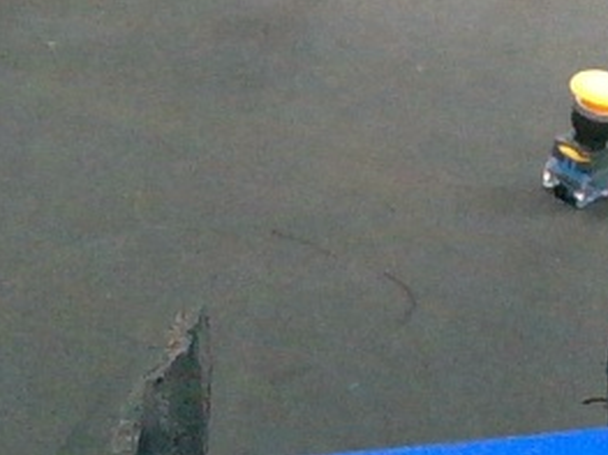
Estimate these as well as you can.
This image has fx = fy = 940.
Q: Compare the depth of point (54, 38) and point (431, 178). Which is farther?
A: Point (54, 38).
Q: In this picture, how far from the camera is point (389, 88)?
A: ~69.6 centimetres.
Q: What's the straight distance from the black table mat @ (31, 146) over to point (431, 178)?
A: ~25.4 centimetres.
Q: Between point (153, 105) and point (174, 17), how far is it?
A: ~15.3 centimetres.
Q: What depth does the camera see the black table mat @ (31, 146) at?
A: ~59.5 centimetres.
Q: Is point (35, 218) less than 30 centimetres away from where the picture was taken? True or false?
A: False.
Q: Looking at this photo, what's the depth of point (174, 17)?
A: ~77.1 centimetres.
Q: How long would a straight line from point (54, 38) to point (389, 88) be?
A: ~26.3 centimetres.
